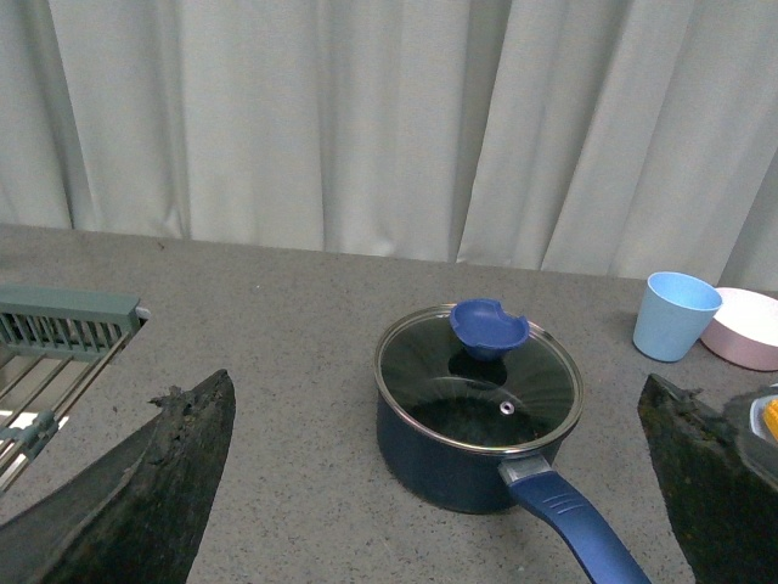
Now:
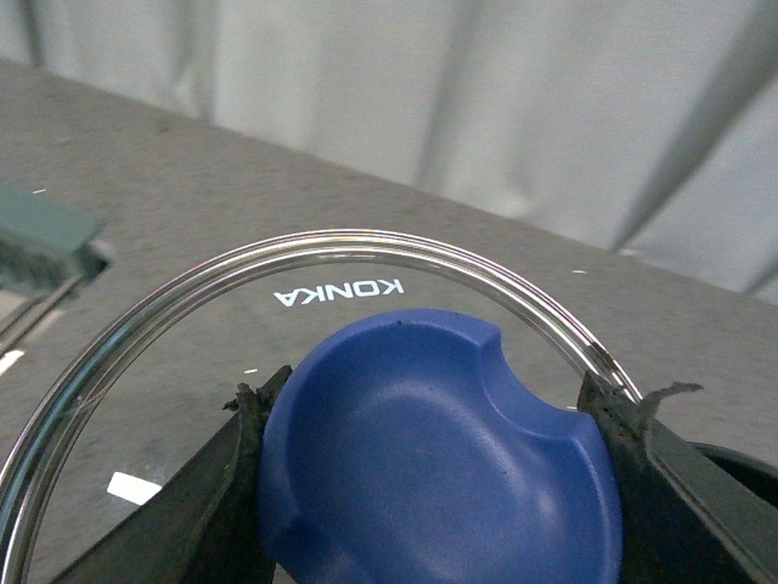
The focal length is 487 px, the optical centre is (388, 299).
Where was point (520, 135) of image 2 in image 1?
[374, 206]
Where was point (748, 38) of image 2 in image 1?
[463, 137]
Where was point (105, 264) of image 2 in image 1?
[144, 321]
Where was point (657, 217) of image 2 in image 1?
[464, 234]
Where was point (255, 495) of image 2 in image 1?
on the gripper
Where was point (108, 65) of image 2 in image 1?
[122, 217]
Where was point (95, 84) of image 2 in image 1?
[113, 231]
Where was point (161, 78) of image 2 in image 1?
[156, 218]
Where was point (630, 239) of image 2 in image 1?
[457, 251]
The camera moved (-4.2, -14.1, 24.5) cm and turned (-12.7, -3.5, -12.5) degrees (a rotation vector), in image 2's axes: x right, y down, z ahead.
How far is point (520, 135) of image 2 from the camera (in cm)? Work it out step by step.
Same point in image 1: (374, 206)
Lens distortion: small
Corrected for the turn = (374, 206) rotated by (12.7, 3.5, 12.5) degrees = (438, 90)
Shift in x = 438 - 520 = -82 px
Pixels from centre = 438 - 388 = 50 px
Depth = (focal length × move right - pixels from centre × move ahead) / shift = (487 × (-4.2) - 50 × 24.5) / (-82) = (-2045.4 - 1225) / (-82) = -3270.4 / (-82) = 39.9 cm
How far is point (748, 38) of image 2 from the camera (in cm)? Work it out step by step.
Same point in image 1: (463, 137)
Lens distortion: small
Corrected for the turn = (463, 137) rotated by (12.7, 3.5, 12.5) degrees = (553, 30)
Shift in x = 553 - 748 = -195 px
Pixels from centre = 553 - 388 = 165 px
Depth = (focal length × move right - pixels from centre × move ahead) / shift = (487 × (-4.2) - 165 × 24.5) / (-195) = (-2045.4 - 4042.5) / (-195) = -6087.9 / (-195) = 31.2 cm
